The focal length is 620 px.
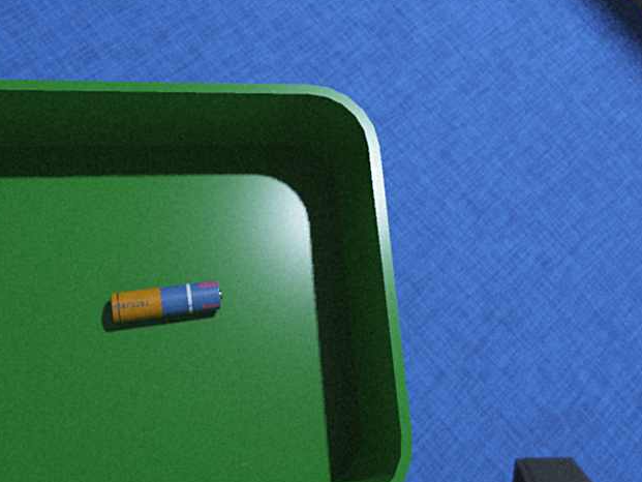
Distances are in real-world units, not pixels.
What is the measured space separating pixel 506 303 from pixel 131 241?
0.670ft

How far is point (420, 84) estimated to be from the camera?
370 millimetres

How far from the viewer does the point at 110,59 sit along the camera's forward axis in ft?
1.091

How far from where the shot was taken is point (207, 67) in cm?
34.3

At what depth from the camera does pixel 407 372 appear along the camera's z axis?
32.6cm

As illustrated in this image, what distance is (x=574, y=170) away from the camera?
0.378m

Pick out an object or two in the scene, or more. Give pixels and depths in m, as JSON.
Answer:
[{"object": "battery", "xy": [165, 301], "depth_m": 0.292}, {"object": "bin", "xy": [103, 215], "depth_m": 0.309}]

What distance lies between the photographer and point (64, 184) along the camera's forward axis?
0.309 metres

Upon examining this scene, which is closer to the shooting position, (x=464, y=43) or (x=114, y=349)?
(x=114, y=349)

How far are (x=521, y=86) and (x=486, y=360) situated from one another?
17.0cm

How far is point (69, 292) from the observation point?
0.975 ft

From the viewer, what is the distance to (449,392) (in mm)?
329

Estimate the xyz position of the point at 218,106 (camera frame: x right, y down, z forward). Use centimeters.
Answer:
(-4.7, -6.2, 28.5)

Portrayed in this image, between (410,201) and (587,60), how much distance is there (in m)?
0.160

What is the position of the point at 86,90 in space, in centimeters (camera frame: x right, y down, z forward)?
(-9.9, -6.3, 26.0)

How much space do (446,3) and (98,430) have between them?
12.34 inches
